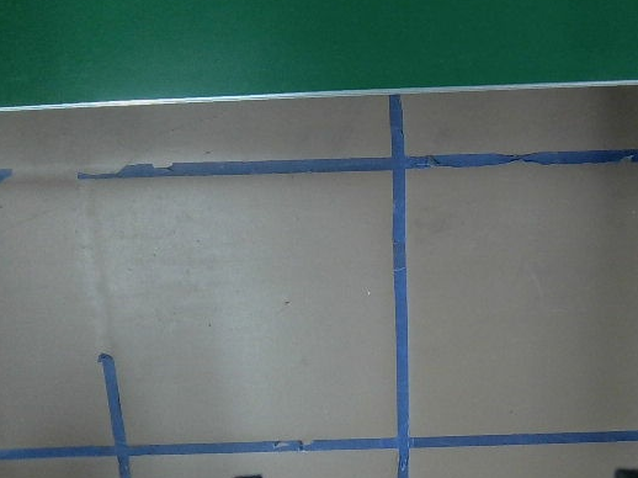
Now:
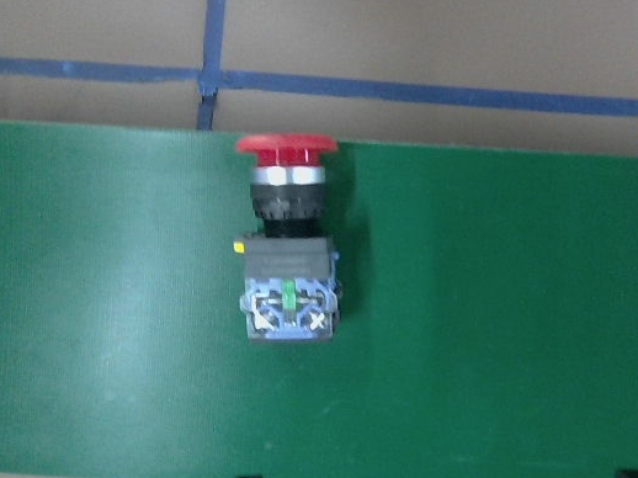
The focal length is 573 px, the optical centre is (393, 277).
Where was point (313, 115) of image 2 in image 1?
out of view
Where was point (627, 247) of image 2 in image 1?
out of view
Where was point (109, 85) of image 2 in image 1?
out of view
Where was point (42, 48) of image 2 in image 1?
out of view
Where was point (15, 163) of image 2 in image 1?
out of view
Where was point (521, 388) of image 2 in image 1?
[272, 16]
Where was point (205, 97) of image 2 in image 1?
out of view
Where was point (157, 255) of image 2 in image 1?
out of view
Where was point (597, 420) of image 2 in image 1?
[327, 34]
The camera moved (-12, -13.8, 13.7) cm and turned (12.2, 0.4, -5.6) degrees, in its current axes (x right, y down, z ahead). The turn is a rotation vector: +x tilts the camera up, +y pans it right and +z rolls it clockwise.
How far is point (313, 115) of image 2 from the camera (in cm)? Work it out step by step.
Same point in image 1: out of view, so can't triangulate
Depth by eye ≈ 31.3 cm
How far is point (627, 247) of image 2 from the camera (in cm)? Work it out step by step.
Same point in image 1: out of view, so can't triangulate
Depth by eye ≈ 24.6 cm
